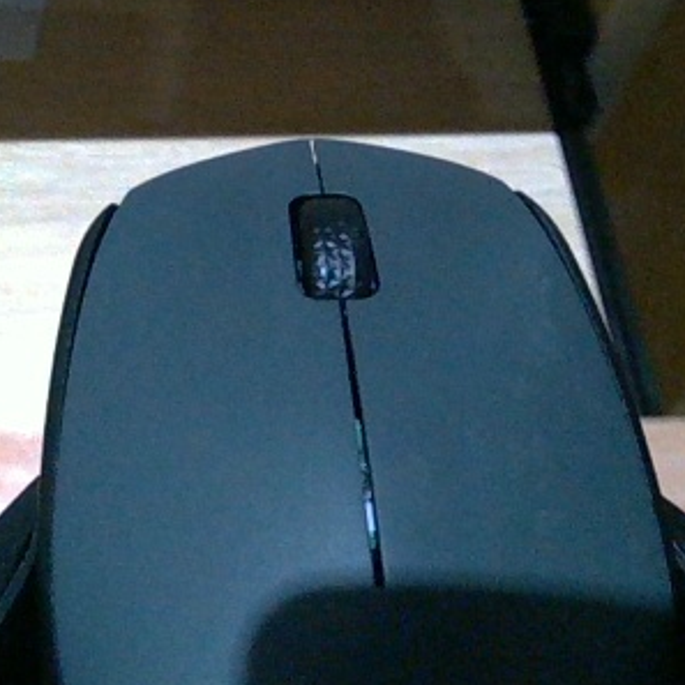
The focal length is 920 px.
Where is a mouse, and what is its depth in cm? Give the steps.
Pixel: (351, 559)
Edge pixels: (40, 490), (656, 490)
Span in pixels = 656 - 40 = 616 px
Actual span ≈ 5.6 cm
Depth = focal length · actual span / span in pixels = 920 · 5.6 / 616 = 8.4 cm
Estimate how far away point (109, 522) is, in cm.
8.0
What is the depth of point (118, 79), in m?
0.24
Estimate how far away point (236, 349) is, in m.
0.09
